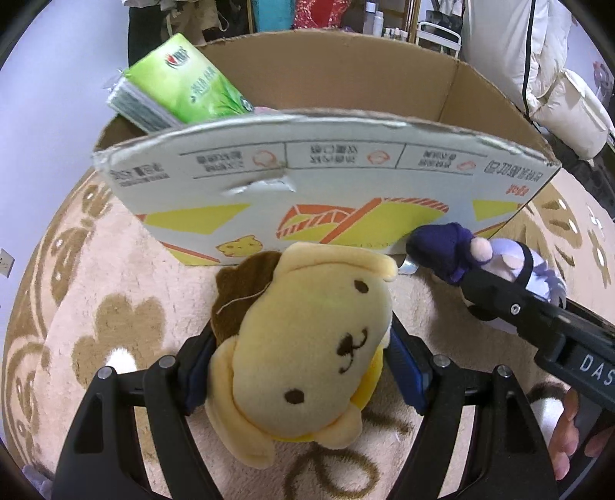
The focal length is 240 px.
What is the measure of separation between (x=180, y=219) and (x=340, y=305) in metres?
0.079

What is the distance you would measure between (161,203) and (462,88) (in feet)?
0.813

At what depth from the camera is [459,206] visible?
10.2cm

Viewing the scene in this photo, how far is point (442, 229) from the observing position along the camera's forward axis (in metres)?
0.113

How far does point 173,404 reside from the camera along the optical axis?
0.051 metres

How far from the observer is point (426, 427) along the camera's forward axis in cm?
4.4

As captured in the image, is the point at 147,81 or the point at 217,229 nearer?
the point at 147,81

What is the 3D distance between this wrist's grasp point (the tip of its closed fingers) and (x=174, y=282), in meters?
0.094

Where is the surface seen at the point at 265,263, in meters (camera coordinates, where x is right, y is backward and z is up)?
(-0.016, -0.096, -0.005)

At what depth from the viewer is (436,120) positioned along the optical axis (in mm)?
189

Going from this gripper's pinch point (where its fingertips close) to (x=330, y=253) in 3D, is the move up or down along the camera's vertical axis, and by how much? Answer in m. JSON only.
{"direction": "up", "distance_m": 0.034}

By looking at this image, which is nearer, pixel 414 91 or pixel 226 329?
pixel 226 329

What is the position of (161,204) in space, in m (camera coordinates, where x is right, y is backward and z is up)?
(-0.060, -0.086, 0.019)

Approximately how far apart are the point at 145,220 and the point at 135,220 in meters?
0.109

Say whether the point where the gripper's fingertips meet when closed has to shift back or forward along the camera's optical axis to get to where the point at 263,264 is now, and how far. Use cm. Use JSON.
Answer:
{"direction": "back", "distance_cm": 3.5}

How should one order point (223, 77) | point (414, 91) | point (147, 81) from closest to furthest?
point (147, 81)
point (223, 77)
point (414, 91)

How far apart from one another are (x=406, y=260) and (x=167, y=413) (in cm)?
14.8

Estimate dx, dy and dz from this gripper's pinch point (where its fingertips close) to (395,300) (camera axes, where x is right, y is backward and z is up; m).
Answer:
(0.061, -0.017, 0.002)

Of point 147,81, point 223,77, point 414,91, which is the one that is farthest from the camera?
point 414,91

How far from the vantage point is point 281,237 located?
121 mm

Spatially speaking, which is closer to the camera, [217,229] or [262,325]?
[262,325]

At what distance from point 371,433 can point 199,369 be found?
107mm

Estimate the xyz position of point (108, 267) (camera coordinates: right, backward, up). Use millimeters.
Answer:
(-167, -151, -14)

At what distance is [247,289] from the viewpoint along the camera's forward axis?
0.092m

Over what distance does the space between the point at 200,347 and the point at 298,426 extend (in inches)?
1.88

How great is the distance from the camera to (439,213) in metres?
0.107

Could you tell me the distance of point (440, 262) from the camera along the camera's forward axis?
0.112 m
